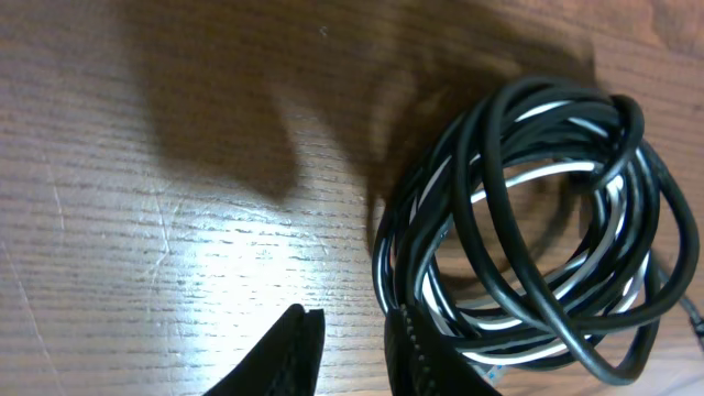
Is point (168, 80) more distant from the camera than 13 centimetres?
No.
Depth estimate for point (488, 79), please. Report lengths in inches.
4.8 inches.
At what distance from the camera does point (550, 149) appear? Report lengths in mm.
108 millimetres.
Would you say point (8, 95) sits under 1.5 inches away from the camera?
No.
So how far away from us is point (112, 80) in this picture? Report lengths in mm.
91 millimetres.
